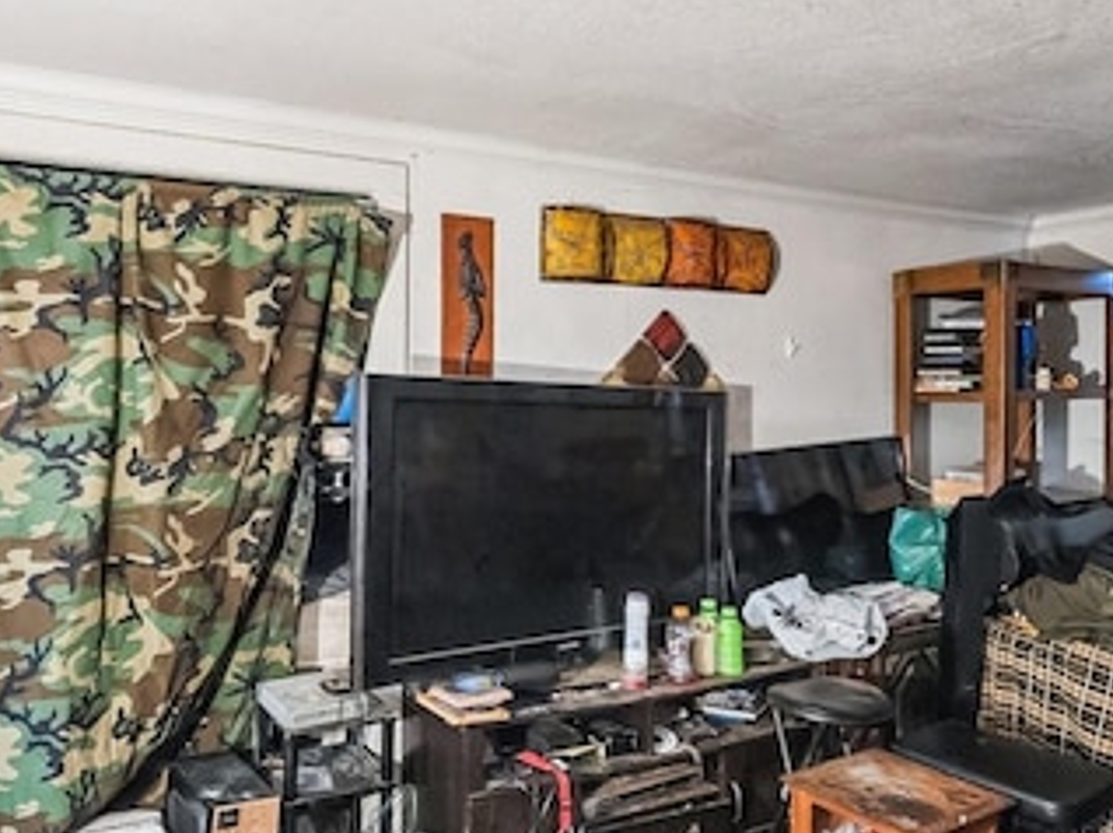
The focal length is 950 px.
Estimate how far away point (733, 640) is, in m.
2.715
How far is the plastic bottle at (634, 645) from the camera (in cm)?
264.3
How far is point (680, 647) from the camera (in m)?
2.676
